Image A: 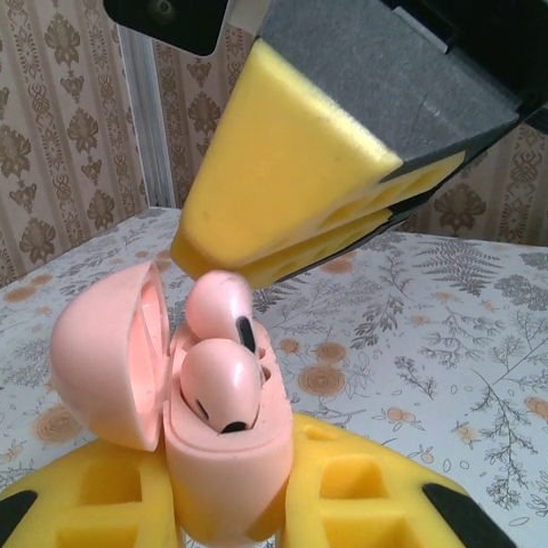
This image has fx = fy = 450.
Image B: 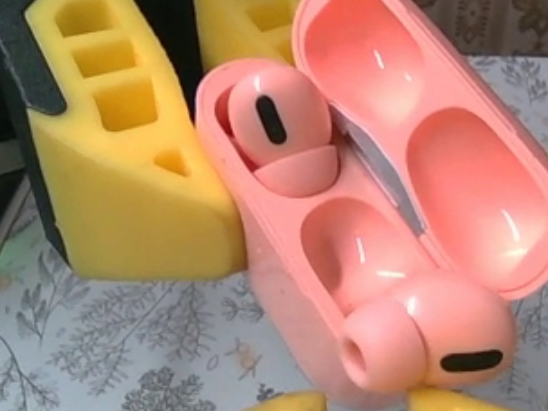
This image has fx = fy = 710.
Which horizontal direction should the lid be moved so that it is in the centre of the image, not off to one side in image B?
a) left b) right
a) left

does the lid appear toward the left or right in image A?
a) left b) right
a) left

